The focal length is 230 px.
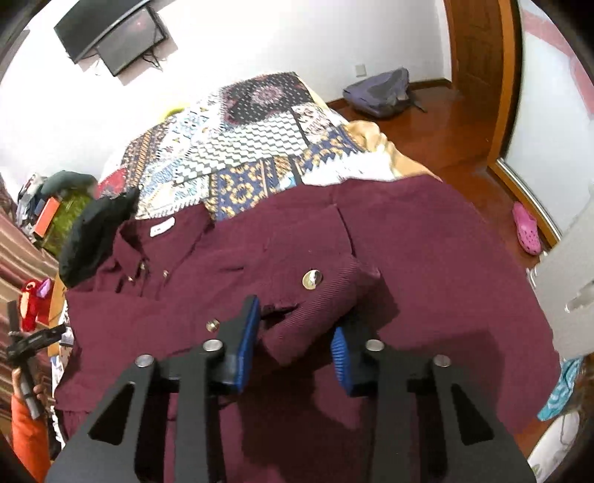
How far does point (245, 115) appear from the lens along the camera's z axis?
53.7 cm

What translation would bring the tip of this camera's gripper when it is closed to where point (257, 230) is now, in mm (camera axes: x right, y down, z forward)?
(-35, -53, 107)

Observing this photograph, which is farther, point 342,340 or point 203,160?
point 203,160

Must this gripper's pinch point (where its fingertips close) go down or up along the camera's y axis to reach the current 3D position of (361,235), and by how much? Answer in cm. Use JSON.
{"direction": "up", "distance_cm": 4.4}

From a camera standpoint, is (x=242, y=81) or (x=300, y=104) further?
(x=242, y=81)

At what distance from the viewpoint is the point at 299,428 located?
0.342 ft

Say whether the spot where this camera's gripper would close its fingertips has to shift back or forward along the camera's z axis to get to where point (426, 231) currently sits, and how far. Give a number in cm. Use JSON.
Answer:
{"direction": "forward", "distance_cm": 3.1}

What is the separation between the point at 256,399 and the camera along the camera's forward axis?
119 millimetres

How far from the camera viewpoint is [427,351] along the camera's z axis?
0.109 metres

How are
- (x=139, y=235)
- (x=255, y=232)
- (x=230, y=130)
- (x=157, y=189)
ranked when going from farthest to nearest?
(x=230, y=130)
(x=157, y=189)
(x=139, y=235)
(x=255, y=232)

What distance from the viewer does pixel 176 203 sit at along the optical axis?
0.380 m

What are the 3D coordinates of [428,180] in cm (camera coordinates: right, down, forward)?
(13.4, -6.3, 18.6)

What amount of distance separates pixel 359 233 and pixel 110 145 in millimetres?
1779

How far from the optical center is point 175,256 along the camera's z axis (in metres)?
0.302

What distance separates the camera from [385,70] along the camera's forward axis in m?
1.185

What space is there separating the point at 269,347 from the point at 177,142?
64.3 centimetres

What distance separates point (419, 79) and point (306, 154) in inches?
72.02

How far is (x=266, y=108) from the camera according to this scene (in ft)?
1.769

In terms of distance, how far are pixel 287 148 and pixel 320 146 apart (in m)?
0.147

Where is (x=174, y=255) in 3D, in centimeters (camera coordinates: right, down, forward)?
(-16.9, 1.4, 30.4)

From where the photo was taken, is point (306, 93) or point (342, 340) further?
point (306, 93)

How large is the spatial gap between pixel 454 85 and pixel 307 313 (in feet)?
7.191

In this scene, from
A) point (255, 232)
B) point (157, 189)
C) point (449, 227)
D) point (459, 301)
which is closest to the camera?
point (459, 301)

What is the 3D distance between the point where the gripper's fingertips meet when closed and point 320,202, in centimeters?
11.4

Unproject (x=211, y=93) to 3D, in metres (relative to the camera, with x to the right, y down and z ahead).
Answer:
(-0.254, -0.494, 0.593)

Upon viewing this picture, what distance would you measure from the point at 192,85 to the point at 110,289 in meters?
1.325

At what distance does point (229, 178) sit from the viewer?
38.7cm
